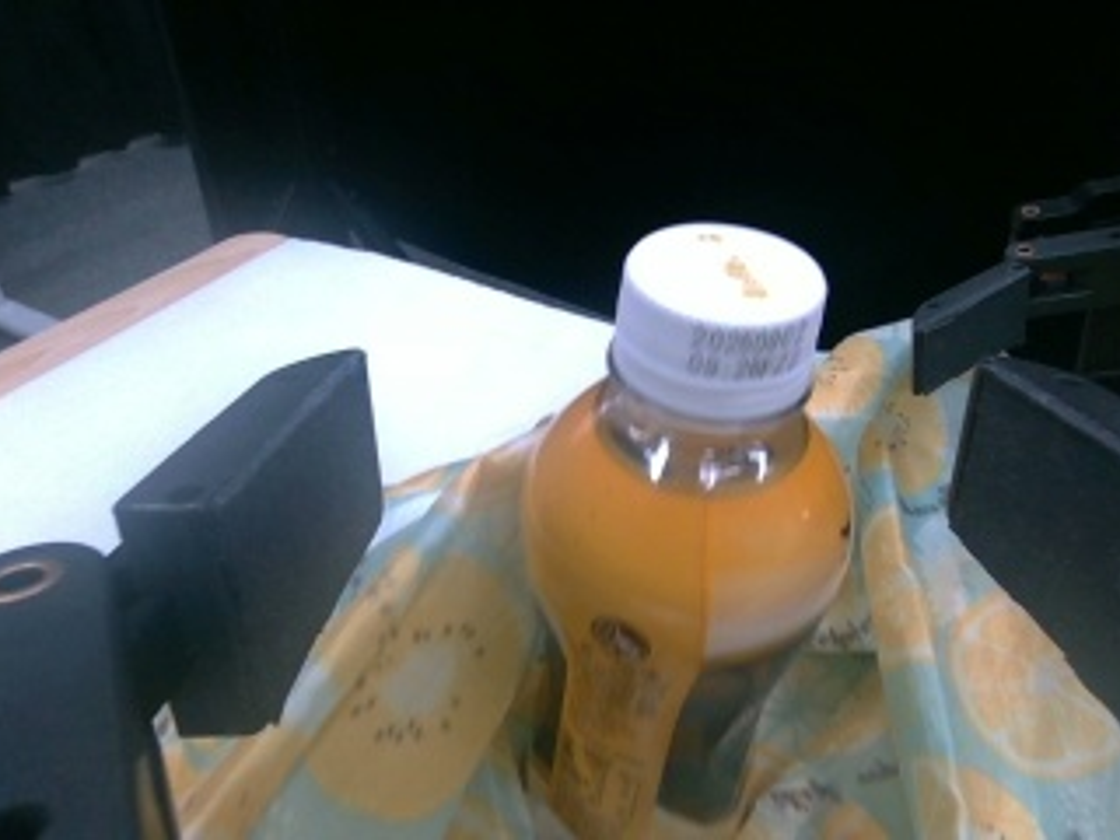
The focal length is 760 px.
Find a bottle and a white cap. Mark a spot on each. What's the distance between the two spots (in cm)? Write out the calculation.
Bottle: at (684, 491), depth ≈ 12.1 cm
White cap: at (722, 299), depth ≈ 10.7 cm
Difference across the image ≈ 2.9 cm
Depth difference = 12.1 - 10.7 = 1.4 cm
Straight-line distance = sqrt(difference across the image^2 + depth difference^2) = sqrt(2.9^2 + 1.4^2) = 3.2 cm
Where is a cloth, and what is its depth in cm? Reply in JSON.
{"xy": [939, 733], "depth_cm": 17.7}
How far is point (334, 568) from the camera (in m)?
0.090
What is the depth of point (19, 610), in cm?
6.1
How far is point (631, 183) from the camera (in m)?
1.140
